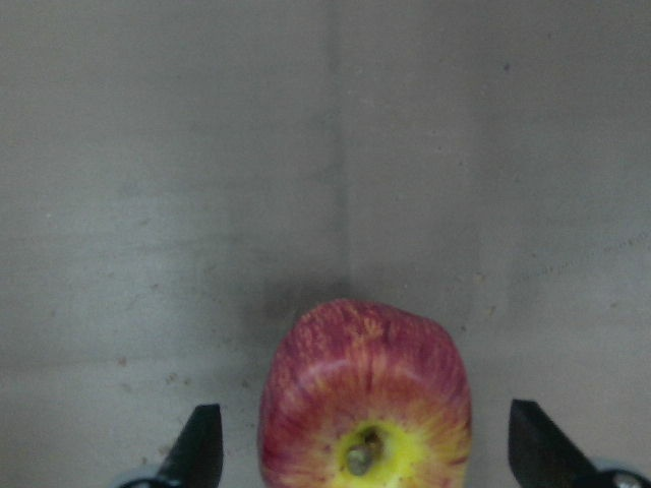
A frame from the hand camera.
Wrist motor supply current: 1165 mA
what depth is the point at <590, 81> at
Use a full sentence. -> From the look of it, the point at <590, 81> is 169mm from the camera.
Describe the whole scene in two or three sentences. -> A red and yellow apple sits on a dull grey surface, with its stem visible in a yellow hollow. Two dark gripper fingertips are visible at the bottom of the view, one on each side of the apple. The rest of the surface is mostly bare, with a few small specks and faint marks.
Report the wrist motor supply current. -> The wrist motor supply current is 1165 mA.
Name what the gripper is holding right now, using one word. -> Nothing
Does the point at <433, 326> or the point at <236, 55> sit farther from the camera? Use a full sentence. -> Checking the point at <433, 326> against the point at <236, 55>, the farther from the camera turns out to be the point at <236, 55>.
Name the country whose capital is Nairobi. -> Kenya
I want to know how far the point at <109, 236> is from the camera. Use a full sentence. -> The point at <109, 236> has a depth from the camera of 170mm.
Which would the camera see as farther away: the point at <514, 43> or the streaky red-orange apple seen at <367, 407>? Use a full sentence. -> Ranking the point at <514, 43> and the streaky red-orange apple seen at <367, 407> by depth, the farther comes out as the point at <514, 43>.
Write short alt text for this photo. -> Red and yellow apple between gripper fingers
